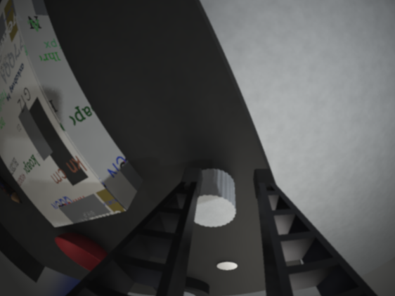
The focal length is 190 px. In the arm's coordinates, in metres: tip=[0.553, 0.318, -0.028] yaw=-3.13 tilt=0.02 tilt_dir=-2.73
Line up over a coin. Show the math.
Coin: pixel (227, 265)
Spot straight below the gripper: (227, 153)
Offset right in the picture ≈ 0.002 m
Offset up in the picture ≈ -0.162 m
Picture right, in the arm's axes = (cos(yaw), sin(yaw)) = (cos(-3.13), sin(-3.13)) = (-1.000, -0.012)
Picture up, in the arm's axes = (-sin(yaw), cos(yaw)) = (0.012, -1.000)
Move = offset right · picture right + offset up · picture up = 0.002 · (-1.000, -0.012) + (-0.162) · (0.012, -1.000) = (-0.004, 0.162) m
New position = tip + move = (0.553, 0.318) + (-0.004, 0.162) = (0.549, 0.480) m
Length of the move = √((-0.004)² + 0.162²) = 0.162 m
Lined up to begin with (within 0.02 m)? 0.162 ≥ 0.02, so no
